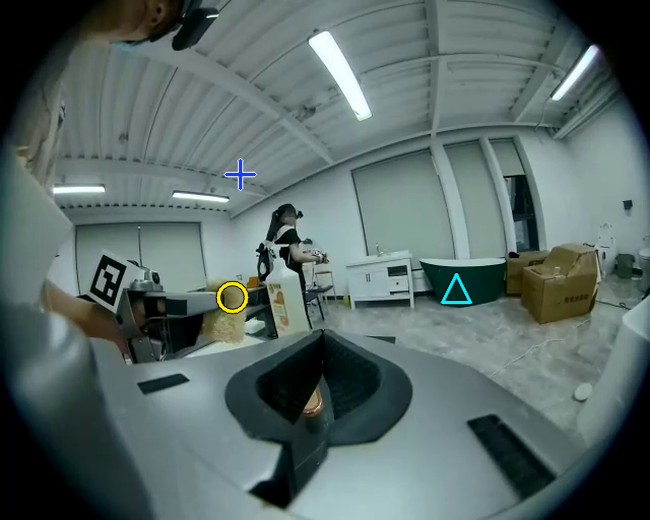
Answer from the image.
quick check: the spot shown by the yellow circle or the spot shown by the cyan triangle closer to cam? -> the spot shown by the yellow circle
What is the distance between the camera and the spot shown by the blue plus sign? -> about 9.1 feet
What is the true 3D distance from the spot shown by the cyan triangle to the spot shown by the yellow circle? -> about 7.9 feet
